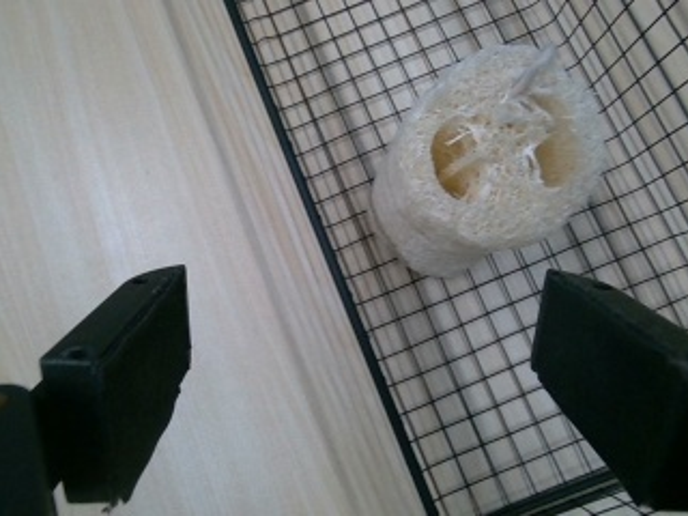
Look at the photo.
[INFO] the loofah at column 489, row 162 observed depth: 14.7 centimeters
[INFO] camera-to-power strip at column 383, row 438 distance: no power strip visible
